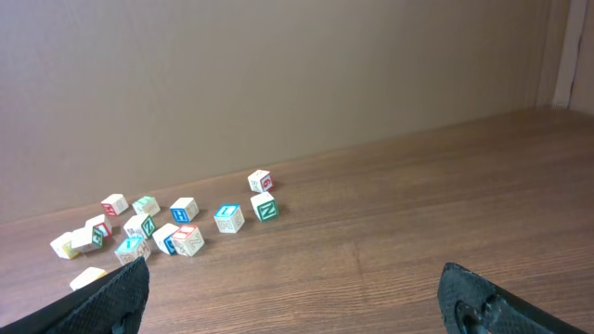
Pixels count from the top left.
Right or left: which way would the pale wooden cube located at x=187, y=237 need to move to be horizontally centred in the frame?
Right.
State whether the airplane cube located at x=229, y=219 appears to the right or left of the fingertips in the image.
Left.
Moving 12 cm along the pointing direction, do the gripper's fingertips undershoot the pale wooden cube located at x=187, y=237?
Yes.
